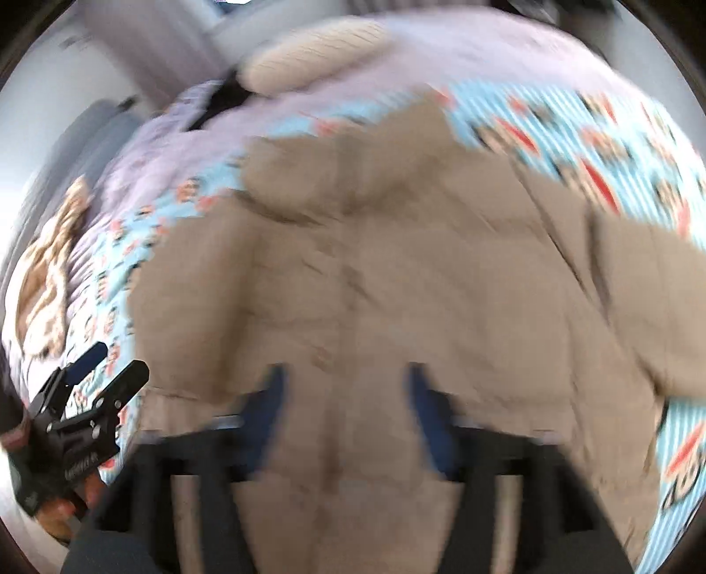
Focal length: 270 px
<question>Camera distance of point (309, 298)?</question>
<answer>Roughly 229 millimetres.</answer>
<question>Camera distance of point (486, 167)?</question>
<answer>Roughly 195 millimetres.</answer>
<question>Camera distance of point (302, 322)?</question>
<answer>Roughly 222 millimetres.</answer>
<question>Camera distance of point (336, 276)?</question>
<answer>Roughly 229 millimetres.</answer>
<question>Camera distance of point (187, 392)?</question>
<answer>Roughly 229 millimetres.</answer>
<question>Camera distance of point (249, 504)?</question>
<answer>Roughly 158 millimetres.</answer>
